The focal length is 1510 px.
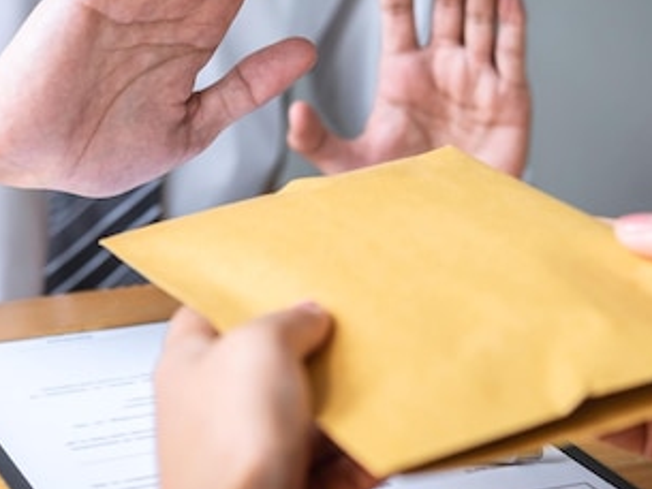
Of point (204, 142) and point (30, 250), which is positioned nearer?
point (204, 142)

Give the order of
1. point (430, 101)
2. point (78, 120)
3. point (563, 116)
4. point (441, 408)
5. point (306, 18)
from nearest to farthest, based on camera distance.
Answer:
point (441, 408) < point (78, 120) < point (430, 101) < point (306, 18) < point (563, 116)

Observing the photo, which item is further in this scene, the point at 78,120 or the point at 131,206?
the point at 131,206

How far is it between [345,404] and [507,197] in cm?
19

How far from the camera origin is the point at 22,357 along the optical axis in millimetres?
951

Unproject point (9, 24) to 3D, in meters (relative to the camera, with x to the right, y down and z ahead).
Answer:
(-0.29, -0.20, 1.39)

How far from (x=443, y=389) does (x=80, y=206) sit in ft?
2.80

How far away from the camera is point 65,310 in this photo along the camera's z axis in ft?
3.46

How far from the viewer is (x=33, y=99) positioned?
0.94 m

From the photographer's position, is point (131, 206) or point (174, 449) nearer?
point (174, 449)

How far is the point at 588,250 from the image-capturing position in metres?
0.63

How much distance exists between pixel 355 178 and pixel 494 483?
0.18 m

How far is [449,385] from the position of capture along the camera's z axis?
1.73 feet

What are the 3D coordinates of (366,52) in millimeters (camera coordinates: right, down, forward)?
(42, -199, 1554)

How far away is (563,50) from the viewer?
2.43 m

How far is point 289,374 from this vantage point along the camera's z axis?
0.52m

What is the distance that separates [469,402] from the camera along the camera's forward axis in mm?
519

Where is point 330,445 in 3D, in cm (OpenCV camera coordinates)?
(0, 9, 67)

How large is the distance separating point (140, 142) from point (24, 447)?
10.4 inches

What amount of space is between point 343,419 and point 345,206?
173 millimetres

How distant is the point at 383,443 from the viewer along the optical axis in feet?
1.65

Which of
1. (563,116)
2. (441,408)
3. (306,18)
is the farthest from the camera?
(563,116)

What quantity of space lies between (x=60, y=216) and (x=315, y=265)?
0.76 m
